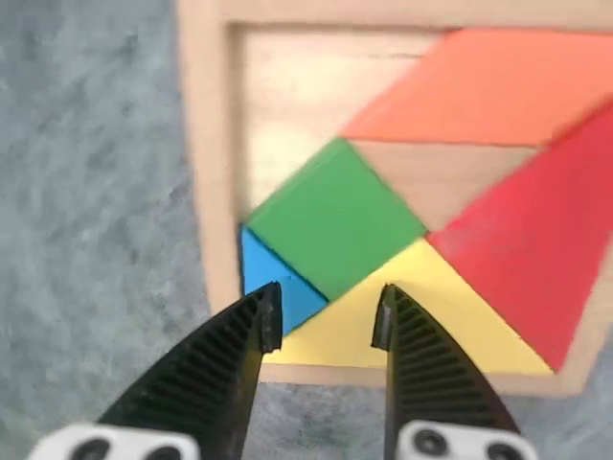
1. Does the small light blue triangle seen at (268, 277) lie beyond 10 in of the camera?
Nope.
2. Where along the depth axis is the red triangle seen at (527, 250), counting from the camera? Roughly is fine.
5 in.
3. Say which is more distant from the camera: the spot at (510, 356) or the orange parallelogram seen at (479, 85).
The spot at (510, 356).
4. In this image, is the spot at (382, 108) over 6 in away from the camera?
Nope.
